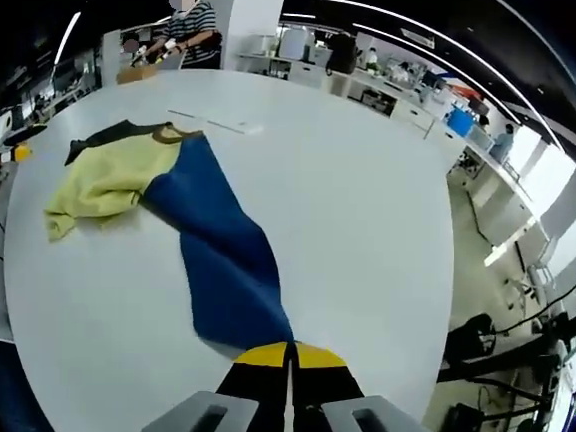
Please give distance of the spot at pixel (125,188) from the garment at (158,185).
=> 2in.
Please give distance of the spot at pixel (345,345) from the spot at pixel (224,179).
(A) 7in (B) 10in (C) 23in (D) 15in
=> B
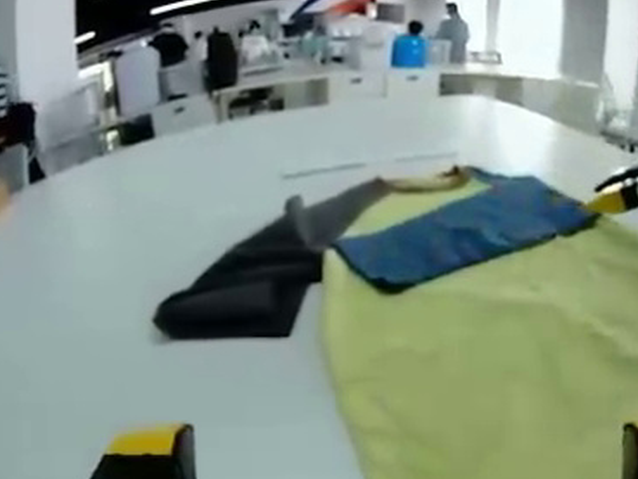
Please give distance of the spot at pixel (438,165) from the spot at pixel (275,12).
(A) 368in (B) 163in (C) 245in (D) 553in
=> C
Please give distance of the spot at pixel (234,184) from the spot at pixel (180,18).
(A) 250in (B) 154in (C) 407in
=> A
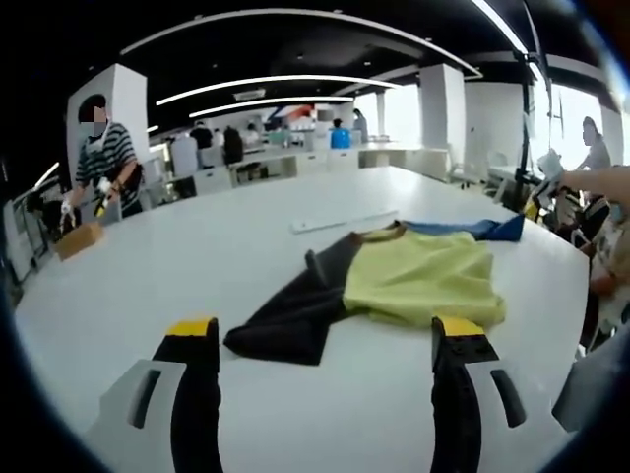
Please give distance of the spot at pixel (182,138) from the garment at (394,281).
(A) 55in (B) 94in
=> B
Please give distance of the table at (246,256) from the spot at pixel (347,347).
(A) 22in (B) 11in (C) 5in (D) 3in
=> B
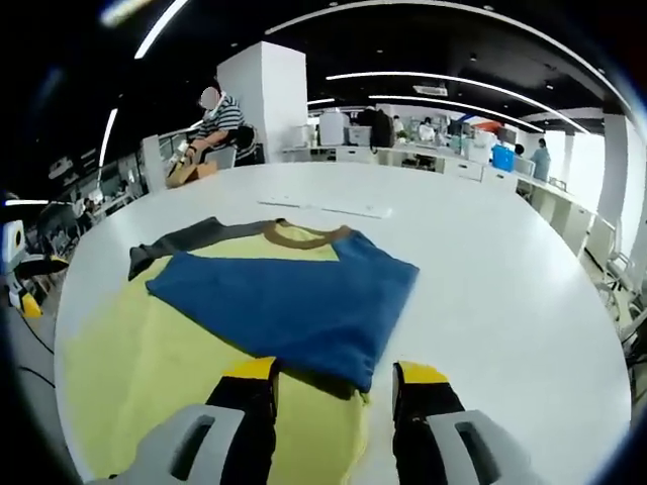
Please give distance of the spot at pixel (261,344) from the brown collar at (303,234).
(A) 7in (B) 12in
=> A
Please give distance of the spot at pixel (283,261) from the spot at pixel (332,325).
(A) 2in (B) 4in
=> B
